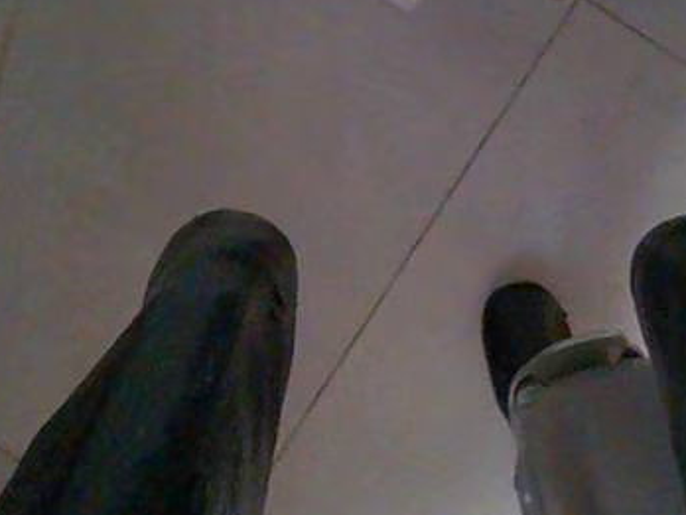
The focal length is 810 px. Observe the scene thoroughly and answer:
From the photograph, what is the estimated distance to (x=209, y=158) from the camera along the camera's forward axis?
640mm

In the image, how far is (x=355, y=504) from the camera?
648 mm

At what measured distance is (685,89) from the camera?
1.910ft

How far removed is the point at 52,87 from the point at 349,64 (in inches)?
9.55

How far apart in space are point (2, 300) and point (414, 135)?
1.186 feet

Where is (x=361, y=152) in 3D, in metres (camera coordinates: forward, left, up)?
(0.620, -0.015, 0.082)

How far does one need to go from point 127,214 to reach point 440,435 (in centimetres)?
30.4

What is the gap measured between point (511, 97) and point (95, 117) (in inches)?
13.02

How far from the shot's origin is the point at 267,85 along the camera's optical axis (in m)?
0.626

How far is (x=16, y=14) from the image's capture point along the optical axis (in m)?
0.659

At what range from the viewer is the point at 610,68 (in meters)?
0.588

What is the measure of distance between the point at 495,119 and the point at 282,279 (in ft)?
1.750

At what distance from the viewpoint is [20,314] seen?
681 millimetres

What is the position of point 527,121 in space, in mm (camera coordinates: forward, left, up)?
(601, -142, 105)

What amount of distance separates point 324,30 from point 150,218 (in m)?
0.203

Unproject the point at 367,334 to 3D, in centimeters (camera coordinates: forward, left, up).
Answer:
(63.4, -2.0, -5.9)

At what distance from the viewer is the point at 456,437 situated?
0.631 m

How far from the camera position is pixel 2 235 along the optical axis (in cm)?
67.7
